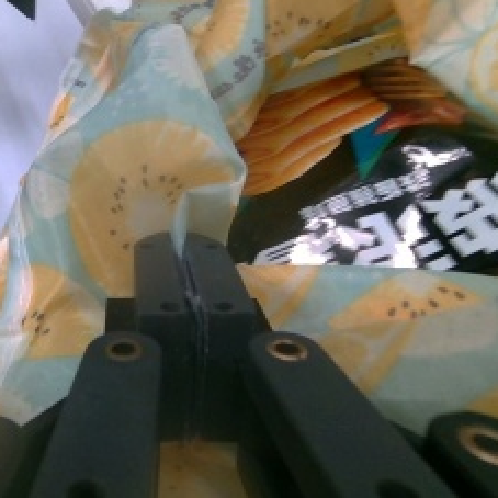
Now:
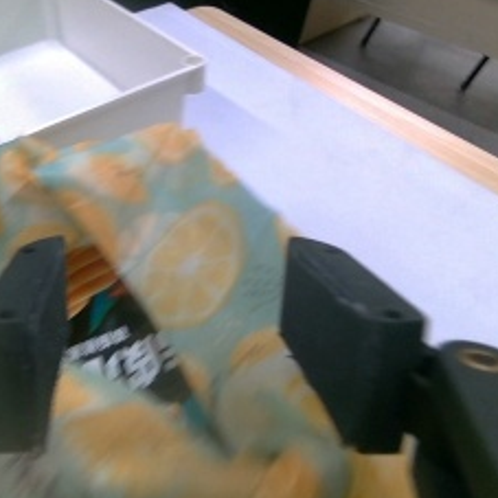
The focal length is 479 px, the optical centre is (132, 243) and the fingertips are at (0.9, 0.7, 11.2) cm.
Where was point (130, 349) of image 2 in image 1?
[441, 200]
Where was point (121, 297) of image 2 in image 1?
[407, 127]
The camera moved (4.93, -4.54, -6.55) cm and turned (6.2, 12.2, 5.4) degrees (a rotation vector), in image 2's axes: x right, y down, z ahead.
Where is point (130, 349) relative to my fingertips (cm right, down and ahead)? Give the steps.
Match in image 1: (441, 200)
Lens distortion: small
Without the rotation = (441, 200) rotated by (-6.2, -12.2, -5.4) degrees = (309, 232)
Parallax in x = 309 − 130 = 179 px
Pixels from centre = 309 − 132 = 177 px
Depth = (focal length × move right − pixels from centre × move ahead) / parallax = (479 × 4.93 − 177 × (-6.55)) / 179 = (2361.47 − (-1159.35)) / 179 = 3520.82 / 179 = 19.7 cm
Right of the camera = (x − centre x) × depth / focal length = (130 − 132) × 19.7 / 479 = -0.1 cm
Down from the camera = (y − centre y) × depth / focal length = (349 − 243) × 19.7 / 479 = 4.4 cm
Offset = (right, down, depth) − fingertips = (-0.1, 4.4, 19.7) − (0.9, 0.7, 11.2) = (-1.0, 3.7, 8.5) cm
Would the fingertips close on that exact spot? no
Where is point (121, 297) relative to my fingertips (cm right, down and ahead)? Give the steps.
Match in image 1: (407, 127)
Lens distortion: small
Without the rotation = (407, 127) rotated by (-6.2, -12.2, -5.4) degrees = (272, 170)
Parallax in x = 272 − 121 = 151 px
Pixels from centre = 272 − 132 = 140 px
Depth = (focal length × move right − pixels from centre × move ahead) / parallax = (479 × 4.93 − 140 × (-6.55)) / 151 = (2361.47 − (-917)) / 151 = 3278.47 / 151 = 21.7 cm
Right of the camera = (x − centre x) × depth / focal length = (121 − 132) × 21.7 / 479 = -0.5 cm
Down from the camera = (y − centre y) × depth / focal length = (297 − 243) × 21.7 / 479 = 2.4 cm
Offset = (right, down, depth) − fingertips = (-0.5, 2.4, 21.7) − (0.9, 0.7, 11.2) = (-1.4, 1.7, 10.5) cm
Would the fingertips close on that exact spot? no
